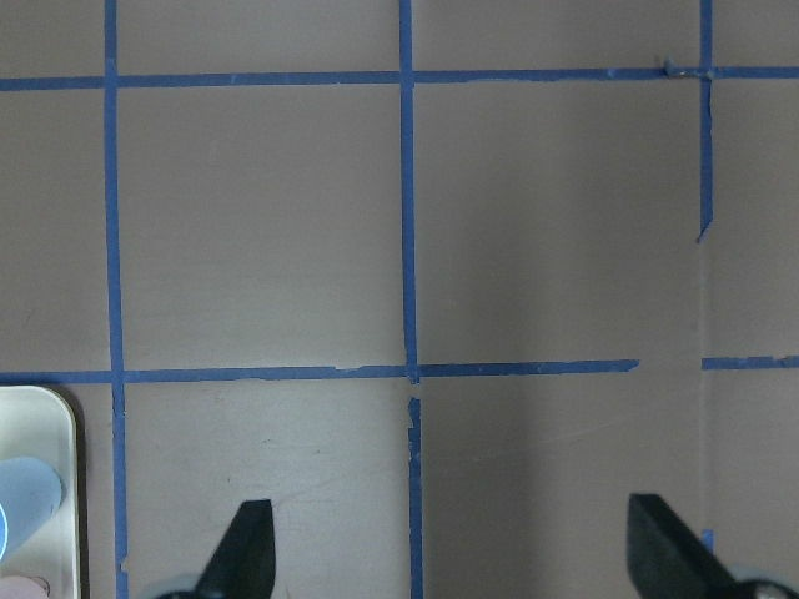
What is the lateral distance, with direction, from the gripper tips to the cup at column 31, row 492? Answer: Just about 0.289 meters to the left.
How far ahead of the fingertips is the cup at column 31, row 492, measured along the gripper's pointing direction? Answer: 0.253 meters along the approach axis.
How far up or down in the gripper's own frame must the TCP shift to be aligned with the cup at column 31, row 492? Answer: It's 0.113 meters down in the gripper's frame.
